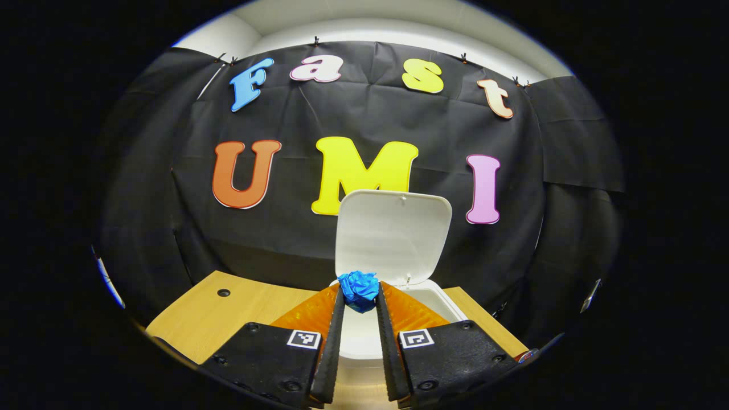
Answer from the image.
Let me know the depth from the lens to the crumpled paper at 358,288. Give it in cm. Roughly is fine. Its depth is about 12 centimeters.
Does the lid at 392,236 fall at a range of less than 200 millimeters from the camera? no
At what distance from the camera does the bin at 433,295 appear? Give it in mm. Close to 273 millimeters.
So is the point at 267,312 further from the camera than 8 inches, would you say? yes
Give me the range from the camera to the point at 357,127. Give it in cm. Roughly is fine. Estimated at 58 centimeters.
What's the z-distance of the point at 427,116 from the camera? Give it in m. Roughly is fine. About 0.58 meters from the camera.
